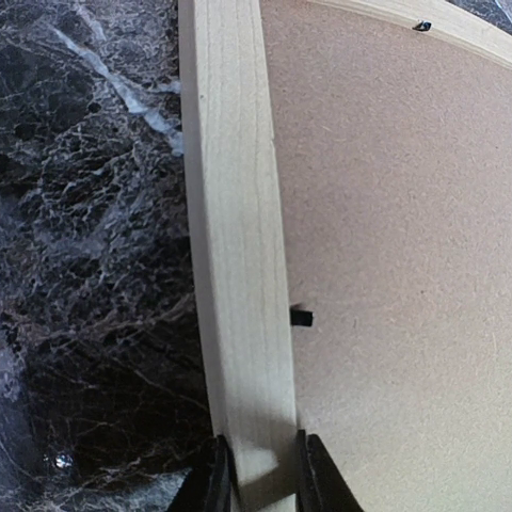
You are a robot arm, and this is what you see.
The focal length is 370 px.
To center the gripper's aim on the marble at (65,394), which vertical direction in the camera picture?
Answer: up
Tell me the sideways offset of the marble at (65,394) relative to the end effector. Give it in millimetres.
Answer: 57 left
